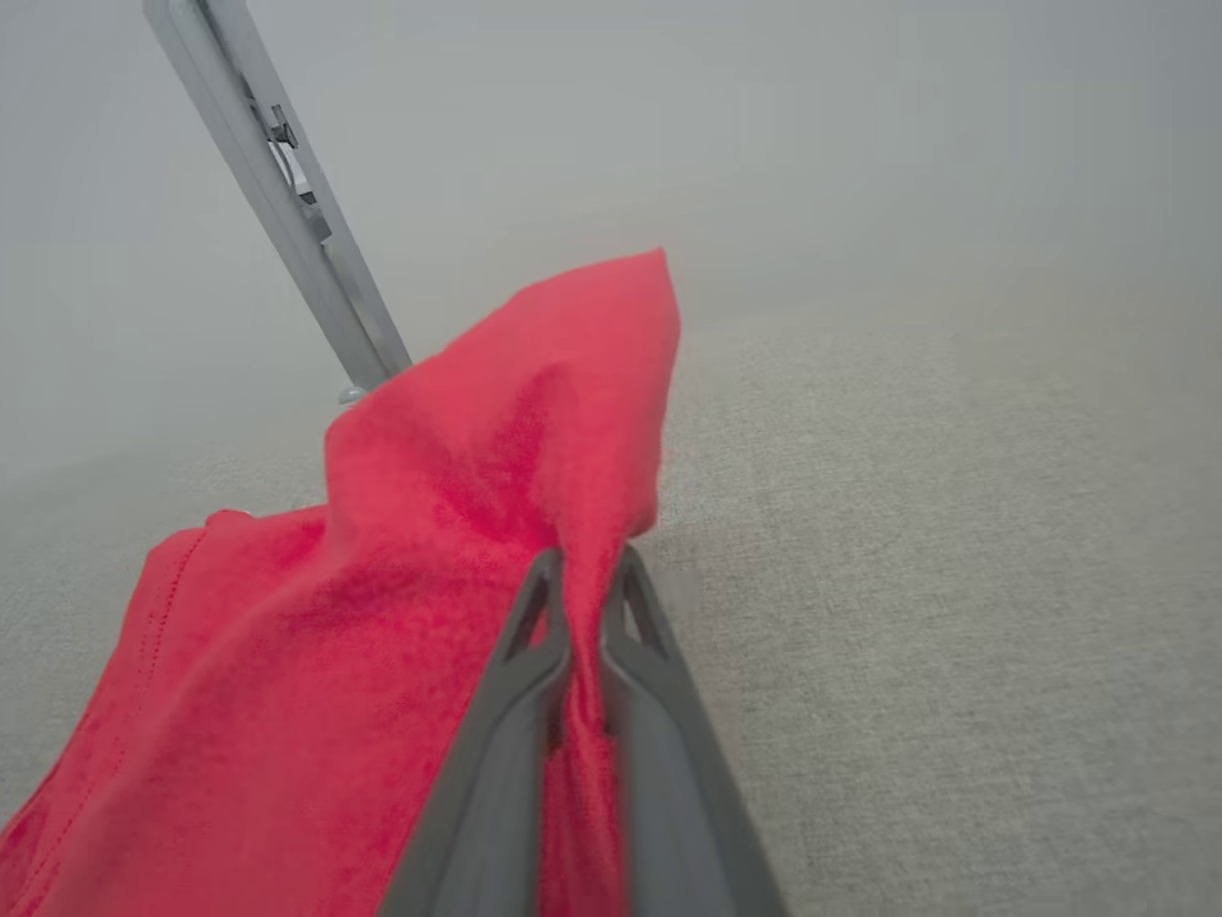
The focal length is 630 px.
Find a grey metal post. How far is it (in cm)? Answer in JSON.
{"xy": [341, 275], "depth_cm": 61.2}
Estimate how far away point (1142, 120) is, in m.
0.472
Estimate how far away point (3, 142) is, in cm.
52.0
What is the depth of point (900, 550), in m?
0.196
